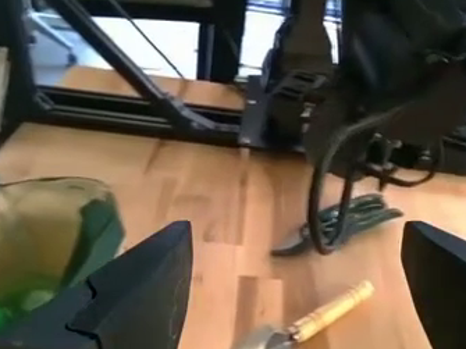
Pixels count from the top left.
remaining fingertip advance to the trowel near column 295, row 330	22.3cm
